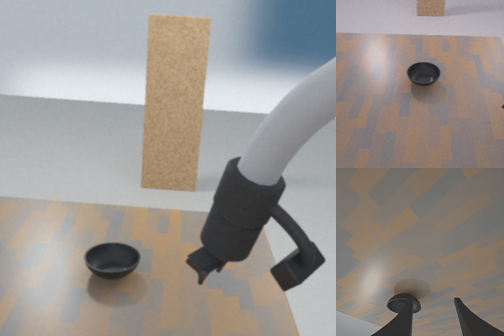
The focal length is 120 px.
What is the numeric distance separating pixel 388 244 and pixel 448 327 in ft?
1.471

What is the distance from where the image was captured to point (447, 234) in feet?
0.657

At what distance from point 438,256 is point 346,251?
177mm

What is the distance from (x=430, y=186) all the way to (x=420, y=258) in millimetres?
128

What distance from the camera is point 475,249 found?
0.720 feet

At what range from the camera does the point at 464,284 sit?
290 mm

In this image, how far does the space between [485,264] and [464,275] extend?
4.8 cm

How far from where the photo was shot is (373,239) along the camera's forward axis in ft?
0.695

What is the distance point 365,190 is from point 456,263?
0.650 ft

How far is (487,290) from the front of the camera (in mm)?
304

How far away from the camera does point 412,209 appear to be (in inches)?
6.90

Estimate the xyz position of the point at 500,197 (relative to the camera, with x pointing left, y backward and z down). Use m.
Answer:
(-0.108, -0.162, -0.073)

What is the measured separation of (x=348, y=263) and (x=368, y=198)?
5.98 inches

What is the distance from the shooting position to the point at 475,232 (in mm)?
197

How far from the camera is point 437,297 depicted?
0.333 meters

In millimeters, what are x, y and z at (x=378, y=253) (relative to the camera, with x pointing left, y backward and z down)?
(81, -232, 2)

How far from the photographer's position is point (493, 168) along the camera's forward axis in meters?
0.142

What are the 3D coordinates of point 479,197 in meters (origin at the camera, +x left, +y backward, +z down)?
(-0.081, -0.163, -0.073)
